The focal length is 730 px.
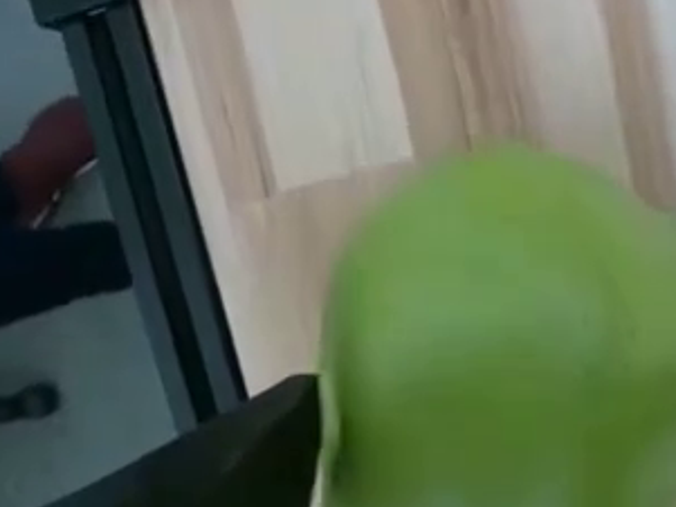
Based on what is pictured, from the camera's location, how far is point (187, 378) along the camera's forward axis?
0.618 ft

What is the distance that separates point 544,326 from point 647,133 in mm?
68

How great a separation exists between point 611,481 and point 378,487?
0.031 metres

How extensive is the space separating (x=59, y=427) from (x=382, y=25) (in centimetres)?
120.2

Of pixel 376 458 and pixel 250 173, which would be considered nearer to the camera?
pixel 376 458

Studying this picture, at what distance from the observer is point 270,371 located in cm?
18.0

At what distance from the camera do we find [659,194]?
0.140 metres

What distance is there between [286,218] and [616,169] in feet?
0.246

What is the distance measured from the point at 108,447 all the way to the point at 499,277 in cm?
120.7

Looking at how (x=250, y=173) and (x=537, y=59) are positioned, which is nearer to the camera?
(x=537, y=59)

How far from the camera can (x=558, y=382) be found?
91 mm

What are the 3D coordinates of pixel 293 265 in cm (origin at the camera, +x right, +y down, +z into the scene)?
(-1.0, 0.3, 17.4)

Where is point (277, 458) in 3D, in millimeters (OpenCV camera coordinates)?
(-7, 25, 90)

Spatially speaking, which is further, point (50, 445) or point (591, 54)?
point (50, 445)

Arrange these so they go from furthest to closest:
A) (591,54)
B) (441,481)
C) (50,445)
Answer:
(50,445), (591,54), (441,481)

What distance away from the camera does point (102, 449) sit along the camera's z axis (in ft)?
3.967

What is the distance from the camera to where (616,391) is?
9.2 cm

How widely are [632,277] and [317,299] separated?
8.7 centimetres

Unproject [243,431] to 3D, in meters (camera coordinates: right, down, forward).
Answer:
(-0.011, 0.021, 0.087)

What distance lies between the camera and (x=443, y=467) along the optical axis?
0.093 m

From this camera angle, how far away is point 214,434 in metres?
0.087

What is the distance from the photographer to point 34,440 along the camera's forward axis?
1254 millimetres

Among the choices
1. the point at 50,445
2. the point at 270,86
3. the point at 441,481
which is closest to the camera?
the point at 441,481
